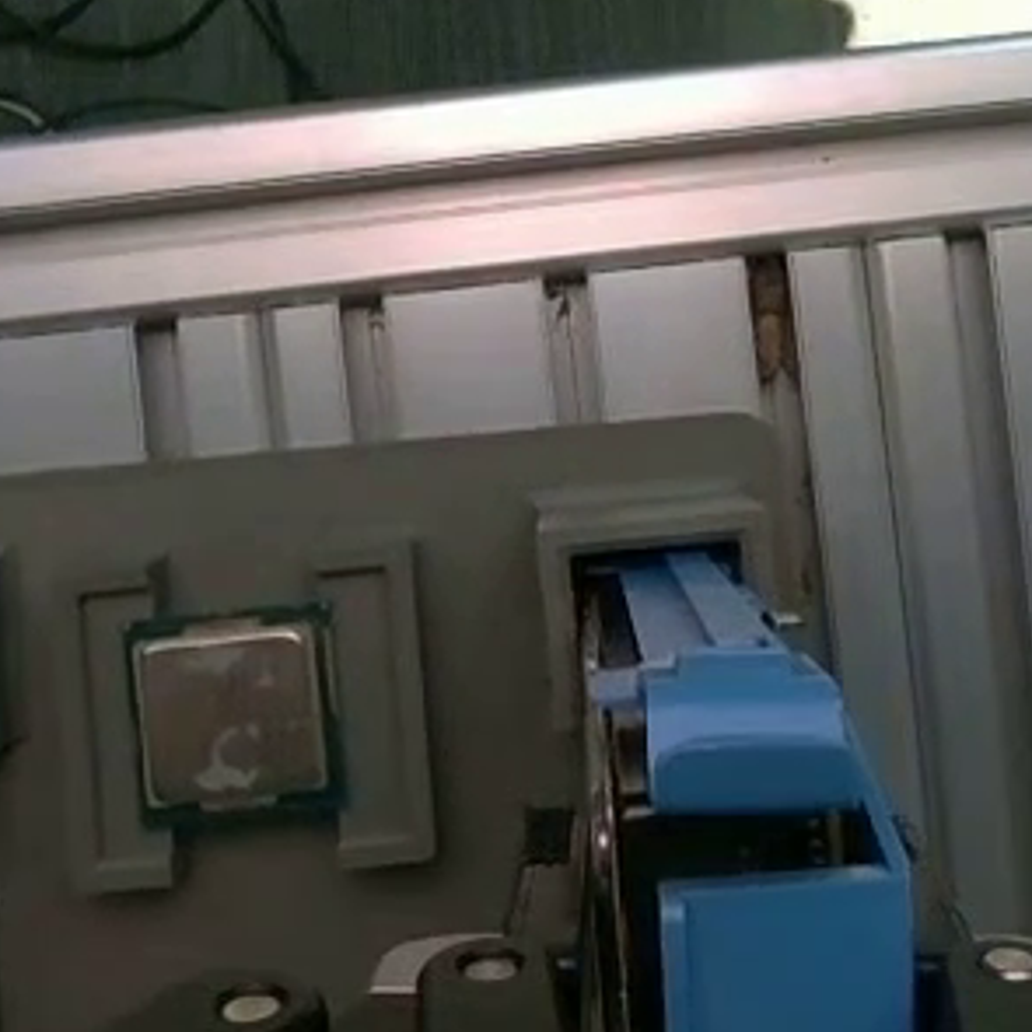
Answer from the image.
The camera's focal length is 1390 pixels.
Operator: To touch the processor chip seen at x=232, y=718 and then the disk, should the gripper travel to the left or right?
Robot: right
Operator: Consider two claims. First: the processor chip seen at x=232, y=718 is farther from the lens than the disk. Second: the disk is farther from the lens than the processor chip seen at x=232, y=718. Which one is correct, the second claim or the first claim?
Robot: the first claim
Operator: Someone behind the camera has a finger on the disk. Should I tell them to slide it left or right to reach the processor chip seen at x=232, y=718?
Robot: left
Operator: If the camera focused exactly on the disk, would the processor chip seen at x=232, y=718 be blurred because it lies behind the focus or in front of the focus?
Robot: behind the focus
